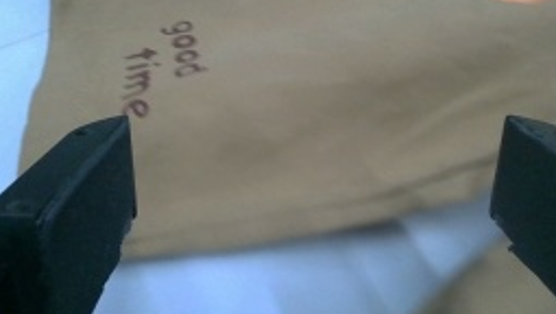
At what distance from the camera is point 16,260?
0.213ft

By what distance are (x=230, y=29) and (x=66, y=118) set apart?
0.071 meters

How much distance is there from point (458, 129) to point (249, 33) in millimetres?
86

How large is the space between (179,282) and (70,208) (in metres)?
0.076

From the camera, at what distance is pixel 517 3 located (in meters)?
0.158

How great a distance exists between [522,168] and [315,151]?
0.075 meters

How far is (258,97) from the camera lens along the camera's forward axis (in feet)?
0.535

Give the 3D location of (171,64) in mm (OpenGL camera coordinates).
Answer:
(-40, 35, -175)

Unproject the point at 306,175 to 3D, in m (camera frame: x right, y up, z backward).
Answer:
(0.009, -0.006, -0.152)

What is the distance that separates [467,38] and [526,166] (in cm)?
8.4

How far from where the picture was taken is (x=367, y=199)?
0.148 meters

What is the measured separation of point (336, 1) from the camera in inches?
7.42

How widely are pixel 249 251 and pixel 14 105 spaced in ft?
0.361

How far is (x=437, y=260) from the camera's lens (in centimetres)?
13.8

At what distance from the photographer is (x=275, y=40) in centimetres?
18.0

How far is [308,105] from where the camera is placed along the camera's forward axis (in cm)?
16.2

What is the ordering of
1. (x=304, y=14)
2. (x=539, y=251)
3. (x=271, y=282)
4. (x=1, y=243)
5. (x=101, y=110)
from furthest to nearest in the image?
(x=304, y=14) > (x=101, y=110) > (x=271, y=282) > (x=539, y=251) > (x=1, y=243)

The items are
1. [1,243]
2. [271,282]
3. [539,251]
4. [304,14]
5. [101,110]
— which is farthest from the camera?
[304,14]

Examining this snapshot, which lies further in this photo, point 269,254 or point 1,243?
point 269,254

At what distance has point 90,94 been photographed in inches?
6.81

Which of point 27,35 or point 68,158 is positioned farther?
point 27,35

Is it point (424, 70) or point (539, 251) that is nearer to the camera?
point (539, 251)

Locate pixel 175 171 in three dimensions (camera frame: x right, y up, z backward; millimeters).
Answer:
(-33, -4, -152)
